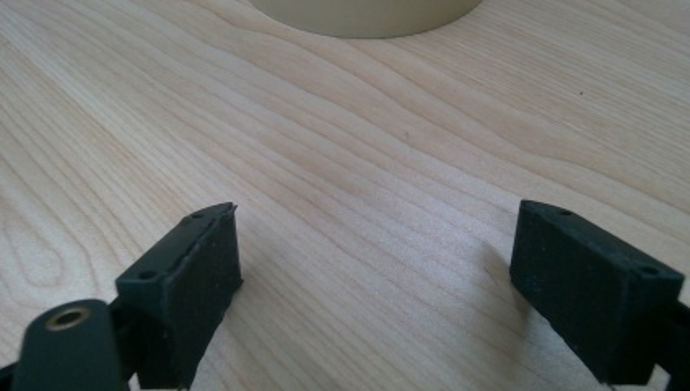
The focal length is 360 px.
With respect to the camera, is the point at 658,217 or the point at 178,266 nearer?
the point at 178,266

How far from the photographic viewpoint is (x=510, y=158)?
0.120m

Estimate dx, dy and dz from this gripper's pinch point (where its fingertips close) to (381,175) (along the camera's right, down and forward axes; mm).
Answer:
(4, -13, 5)

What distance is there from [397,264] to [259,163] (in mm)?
57

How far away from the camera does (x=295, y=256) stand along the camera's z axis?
0.104m

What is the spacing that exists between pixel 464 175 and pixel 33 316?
0.434 ft

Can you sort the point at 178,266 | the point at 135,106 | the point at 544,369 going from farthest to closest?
the point at 135,106 → the point at 544,369 → the point at 178,266

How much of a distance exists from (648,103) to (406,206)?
4.12 inches

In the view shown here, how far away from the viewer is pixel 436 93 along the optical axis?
13.5cm

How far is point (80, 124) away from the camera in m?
0.128

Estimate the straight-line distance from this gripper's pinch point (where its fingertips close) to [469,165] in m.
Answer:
0.038

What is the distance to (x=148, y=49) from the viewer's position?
0.148 meters

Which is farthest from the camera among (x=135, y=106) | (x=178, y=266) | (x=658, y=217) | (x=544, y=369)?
(x=135, y=106)

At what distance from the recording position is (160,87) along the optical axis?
0.137 m

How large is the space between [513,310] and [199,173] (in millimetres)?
104

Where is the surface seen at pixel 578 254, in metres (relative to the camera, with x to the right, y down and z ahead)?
(0.045, 0.011, 0.067)

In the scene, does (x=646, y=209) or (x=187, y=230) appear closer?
(x=187, y=230)

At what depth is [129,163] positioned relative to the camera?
0.120m

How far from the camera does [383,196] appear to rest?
114 millimetres

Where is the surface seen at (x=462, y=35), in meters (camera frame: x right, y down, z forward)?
(0.051, -0.069, 0.152)

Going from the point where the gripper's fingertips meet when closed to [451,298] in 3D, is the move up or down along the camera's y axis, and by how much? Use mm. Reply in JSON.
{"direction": "down", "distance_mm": 22}

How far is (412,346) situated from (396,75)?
0.099 m

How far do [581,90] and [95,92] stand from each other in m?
0.188

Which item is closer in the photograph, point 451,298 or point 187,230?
point 187,230

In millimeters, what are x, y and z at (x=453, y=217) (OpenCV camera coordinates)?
(34, 7, 110)

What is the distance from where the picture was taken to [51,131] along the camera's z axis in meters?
0.127

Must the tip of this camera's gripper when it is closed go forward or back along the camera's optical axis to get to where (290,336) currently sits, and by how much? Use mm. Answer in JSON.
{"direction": "back", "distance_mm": 19}
